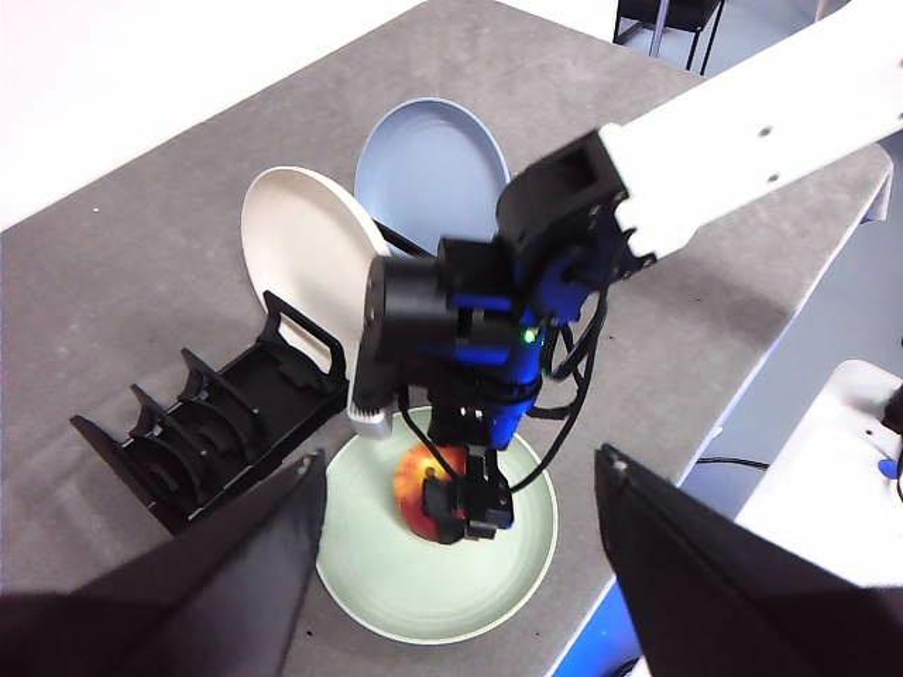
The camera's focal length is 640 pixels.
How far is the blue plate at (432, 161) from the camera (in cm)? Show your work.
Real size ~ 15.1 cm
Edges: (403, 239), (468, 110)
Size in the image = sqrt((468 - 403)**2 + (239 - 110)**2) = 144 px
Distance = focal length * real size / size in the image = 640 * 15.1 / 144 = 67.1 cm
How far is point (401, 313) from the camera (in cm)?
33.4
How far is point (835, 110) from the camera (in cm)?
29.3
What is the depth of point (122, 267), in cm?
73.7
